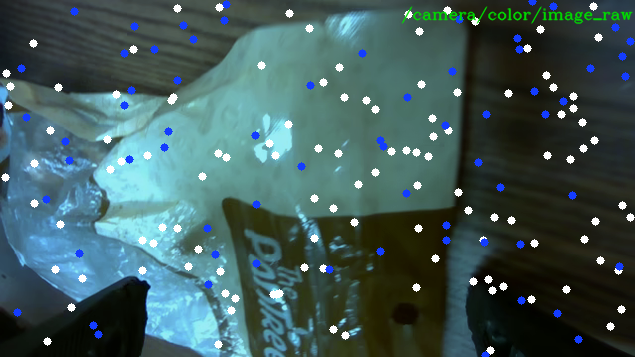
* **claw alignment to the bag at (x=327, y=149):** Right 0.1 inches, up 1.8 inches
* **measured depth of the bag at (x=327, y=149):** 2.8 inches
